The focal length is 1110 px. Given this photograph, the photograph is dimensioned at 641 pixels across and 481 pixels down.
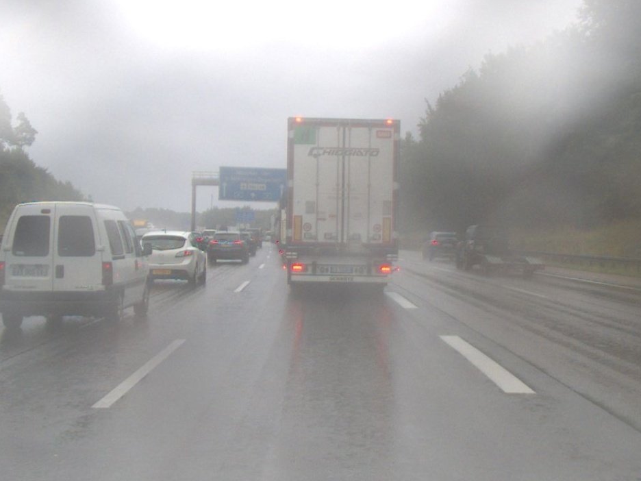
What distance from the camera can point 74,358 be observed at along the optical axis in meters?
16.3

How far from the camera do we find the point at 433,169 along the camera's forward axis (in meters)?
25.2

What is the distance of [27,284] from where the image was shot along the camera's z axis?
16341mm

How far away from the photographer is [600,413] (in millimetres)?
9380

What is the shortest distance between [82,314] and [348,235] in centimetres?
985

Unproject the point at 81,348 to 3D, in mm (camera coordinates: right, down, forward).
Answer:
(-3500, 1502, 16297)

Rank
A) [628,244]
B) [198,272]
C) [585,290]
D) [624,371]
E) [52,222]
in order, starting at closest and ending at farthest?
[624,371], [52,222], [198,272], [585,290], [628,244]

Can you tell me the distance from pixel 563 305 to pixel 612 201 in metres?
41.9

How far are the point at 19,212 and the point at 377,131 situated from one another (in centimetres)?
1076

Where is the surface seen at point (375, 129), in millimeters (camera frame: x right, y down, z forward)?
(1265, -2413, 25274)

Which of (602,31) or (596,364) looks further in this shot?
(602,31)

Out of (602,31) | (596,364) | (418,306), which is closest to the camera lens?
(596,364)

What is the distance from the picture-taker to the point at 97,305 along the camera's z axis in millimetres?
16293

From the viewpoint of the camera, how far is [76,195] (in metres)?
16.4

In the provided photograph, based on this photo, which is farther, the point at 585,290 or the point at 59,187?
the point at 585,290

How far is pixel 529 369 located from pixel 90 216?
7.48 metres

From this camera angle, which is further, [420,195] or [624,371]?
[420,195]

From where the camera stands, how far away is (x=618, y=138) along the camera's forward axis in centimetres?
6726

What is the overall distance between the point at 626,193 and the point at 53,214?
6774cm

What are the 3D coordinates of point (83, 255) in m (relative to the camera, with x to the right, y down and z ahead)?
(-3.49, 0.22, 16.37)

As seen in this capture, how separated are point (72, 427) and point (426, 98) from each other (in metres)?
12.1

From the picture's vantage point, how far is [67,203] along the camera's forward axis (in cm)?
1642

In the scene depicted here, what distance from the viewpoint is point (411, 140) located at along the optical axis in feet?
82.9
